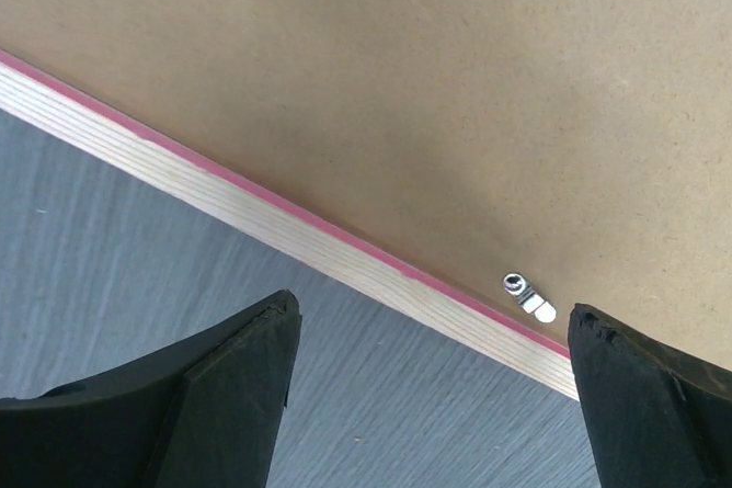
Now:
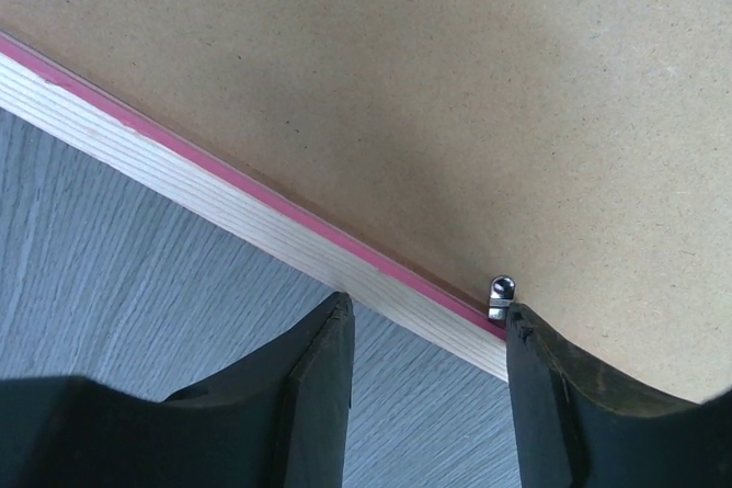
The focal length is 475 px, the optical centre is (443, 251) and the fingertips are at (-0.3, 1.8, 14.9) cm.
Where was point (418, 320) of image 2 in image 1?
[442, 320]
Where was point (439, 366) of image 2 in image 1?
[465, 374]
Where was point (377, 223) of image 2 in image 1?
[399, 234]
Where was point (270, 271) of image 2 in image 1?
[311, 289]
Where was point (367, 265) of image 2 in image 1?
[395, 271]
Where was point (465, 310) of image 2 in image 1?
[482, 308]
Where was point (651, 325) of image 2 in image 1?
[651, 310]
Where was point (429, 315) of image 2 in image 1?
[451, 314]
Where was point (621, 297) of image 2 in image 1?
[619, 285]
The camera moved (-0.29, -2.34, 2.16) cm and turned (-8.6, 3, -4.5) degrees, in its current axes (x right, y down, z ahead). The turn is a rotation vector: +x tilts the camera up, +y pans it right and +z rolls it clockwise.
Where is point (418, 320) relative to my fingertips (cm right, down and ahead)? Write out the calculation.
Match in image 1: (442, 320)
Lens distortion: small
Without the rotation = (442, 320) rotated by (8.6, -3, 4.5) degrees = (415, 247)
Disparity in y = 247 − 320 = -73 px
Pixels from centre = 247 − 251 = -4 px
Depth = (focal length × move down − pixels from centre × move ahead) ÷ disparity = (475 × (-2.34) − (-4) × 2.16) ÷ (-73) = (-1111.5 − (-8.64)) ÷ (-73) = -1102.86 ÷ (-73) = 15.1 cm
Right of the camera = (x − centre x) × depth ÷ focal length = (418 − 443) × 15.1 ÷ 475 = -0.8 cm
Down from the camera = (y − centre y) × depth ÷ focal length = (320 − 251) × 15.1 ÷ 475 = 2.2 cm
Offset = (right, down, depth) − fingertips = (-0.8, 2.2, 15.1) − (-0.3, 1.8, 14.9) = (-0.5, 0.4, 0.2) cm
Between the fingers? yes
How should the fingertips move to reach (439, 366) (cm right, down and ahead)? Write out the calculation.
Match in image 1: (465, 374)
Lens distortion: small
Without the rotation = (465, 374) rotated by (8.6, -3, 4.5) degrees = (433, 301)
Disparity in y = 301 − 366 = -65 px
Pixels from centre = 301 − 251 = 50 px
Depth = (focal length × move down − pixels from centre × move ahead) ÷ disparity = (475 × (-2.34) − 50 × 2.16) ÷ (-65) = (-1111.5 − 108) ÷ (-65) = -1219.5 ÷ (-65) = 18.8 cm
Right of the camera = (x − centre x) × depth ÷ focal length = (439 − 443) × 18.8 ÷ 475 = -0.2 cm
Down from the camera = (y − centre y) × depth ÷ focal length = (366 − 251) × 18.8 ÷ 475 = 4.6 cm
Offset = (right, down, depth) − fingertips = (-0.2, 4.6, 18.8) − (-0.3, 1.8, 14.9) = (0.1, 2.8, 3.9) cm
Between the fingers? no
